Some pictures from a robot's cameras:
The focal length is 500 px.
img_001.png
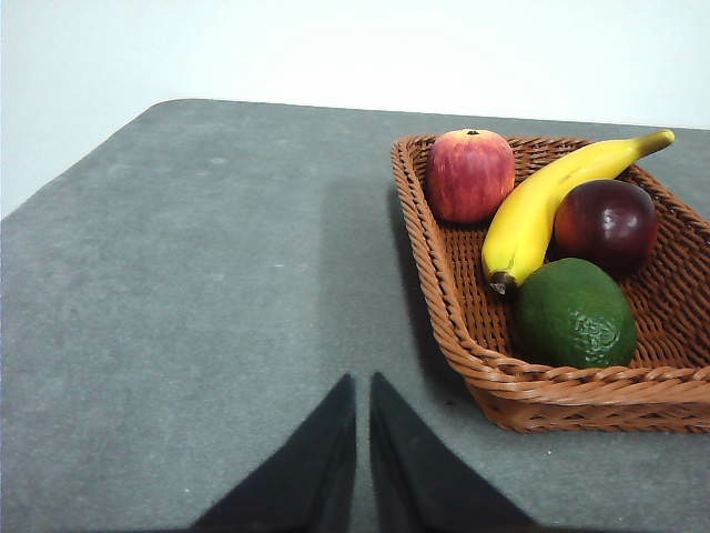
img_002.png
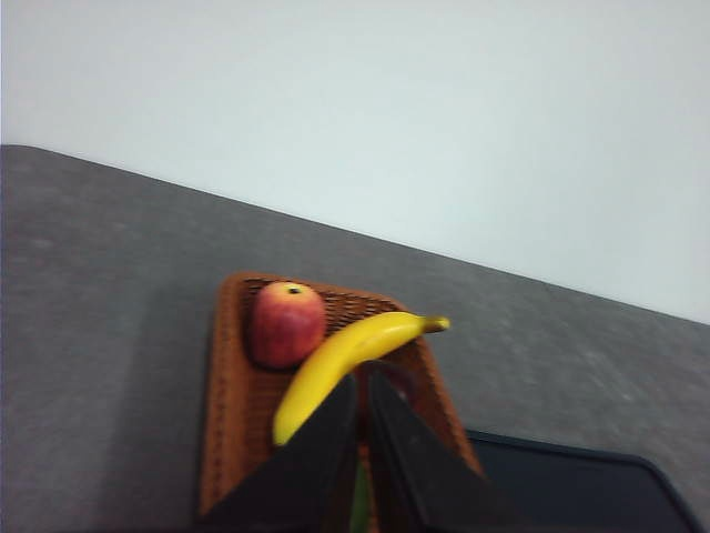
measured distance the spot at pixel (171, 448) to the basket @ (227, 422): 3 in
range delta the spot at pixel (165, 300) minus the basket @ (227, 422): 7 in
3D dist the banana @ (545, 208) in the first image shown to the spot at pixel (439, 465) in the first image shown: 12 in
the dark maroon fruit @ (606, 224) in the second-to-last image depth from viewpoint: 13 in
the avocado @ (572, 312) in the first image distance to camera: 10 in
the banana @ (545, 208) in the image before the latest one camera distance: 14 in
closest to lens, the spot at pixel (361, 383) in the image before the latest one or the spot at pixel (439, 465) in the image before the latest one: The spot at pixel (439, 465) in the image before the latest one
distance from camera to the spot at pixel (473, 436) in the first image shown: 10 in
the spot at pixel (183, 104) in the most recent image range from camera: 26 in
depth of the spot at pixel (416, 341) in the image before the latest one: 12 in
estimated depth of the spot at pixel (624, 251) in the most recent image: 34 in
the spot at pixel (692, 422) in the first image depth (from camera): 10 in
